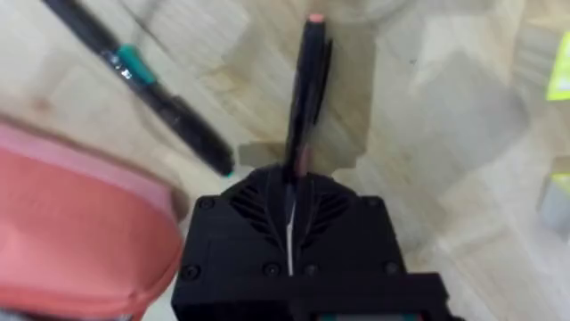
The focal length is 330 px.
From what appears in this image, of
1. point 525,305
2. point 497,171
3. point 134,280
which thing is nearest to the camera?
point 134,280

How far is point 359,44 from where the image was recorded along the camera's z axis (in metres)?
0.166

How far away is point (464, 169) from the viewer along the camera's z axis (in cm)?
20.1

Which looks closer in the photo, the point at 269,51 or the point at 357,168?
the point at 269,51

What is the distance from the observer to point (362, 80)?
0.577 ft

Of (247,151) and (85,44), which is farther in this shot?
(247,151)

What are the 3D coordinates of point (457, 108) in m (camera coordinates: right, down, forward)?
(0.094, -0.027, 0.181)

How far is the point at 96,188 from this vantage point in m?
0.184

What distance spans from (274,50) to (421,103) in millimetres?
86

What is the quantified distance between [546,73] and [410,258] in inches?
5.96

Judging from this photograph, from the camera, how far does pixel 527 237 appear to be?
22.7cm

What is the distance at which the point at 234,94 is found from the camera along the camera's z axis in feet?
0.600

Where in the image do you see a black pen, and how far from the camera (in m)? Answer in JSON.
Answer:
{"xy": [305, 85], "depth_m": 0.173}

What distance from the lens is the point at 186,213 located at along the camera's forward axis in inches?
9.07

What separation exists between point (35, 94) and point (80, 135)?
1.24 inches

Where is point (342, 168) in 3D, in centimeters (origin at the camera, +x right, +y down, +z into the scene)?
(3.4, 0.8, 20.5)

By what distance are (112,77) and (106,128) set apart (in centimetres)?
3.5

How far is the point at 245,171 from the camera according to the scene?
21.0 centimetres
